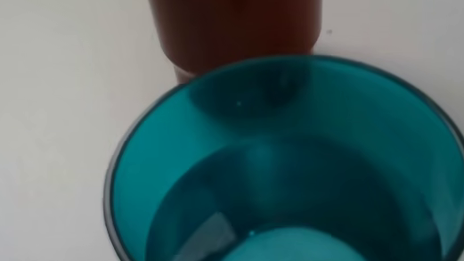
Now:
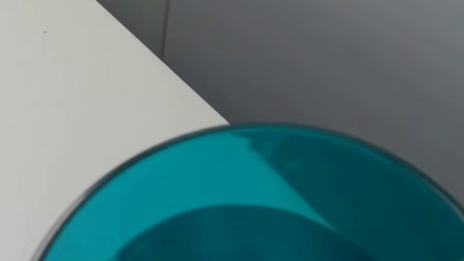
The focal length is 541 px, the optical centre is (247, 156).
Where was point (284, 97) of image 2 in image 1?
out of view
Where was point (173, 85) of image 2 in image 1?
out of view
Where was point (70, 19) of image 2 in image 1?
out of view
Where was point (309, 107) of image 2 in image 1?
out of view
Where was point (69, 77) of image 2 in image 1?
out of view
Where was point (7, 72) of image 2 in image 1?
out of view
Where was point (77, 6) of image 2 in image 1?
out of view
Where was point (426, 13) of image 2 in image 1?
out of view
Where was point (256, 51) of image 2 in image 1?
out of view
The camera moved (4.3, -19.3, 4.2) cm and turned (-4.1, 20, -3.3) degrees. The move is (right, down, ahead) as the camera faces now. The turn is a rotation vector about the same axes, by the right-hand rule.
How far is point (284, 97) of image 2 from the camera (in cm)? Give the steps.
In image 1: out of view, so can't triangulate
Estimated depth ≈ 46.7 cm
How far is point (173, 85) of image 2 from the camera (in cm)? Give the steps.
In image 1: out of view, so can't triangulate
Estimated depth ≈ 34.8 cm
